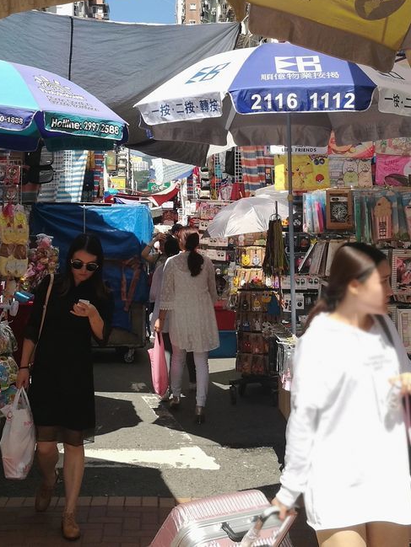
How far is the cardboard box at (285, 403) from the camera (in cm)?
584.4
